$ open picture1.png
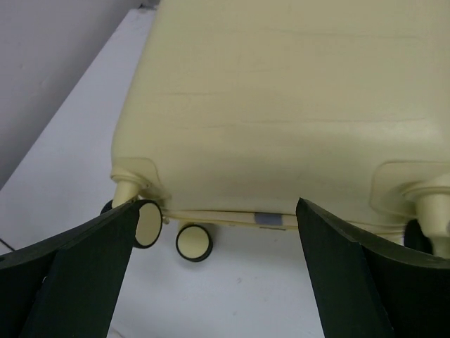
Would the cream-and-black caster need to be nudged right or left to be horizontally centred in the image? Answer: right
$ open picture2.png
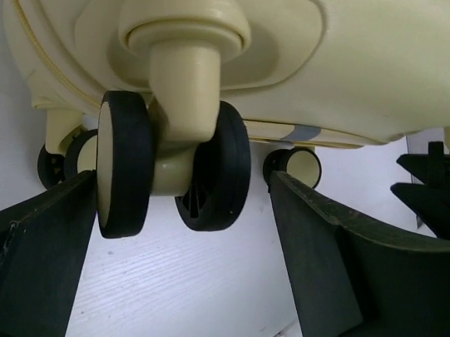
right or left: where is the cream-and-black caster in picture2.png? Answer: right
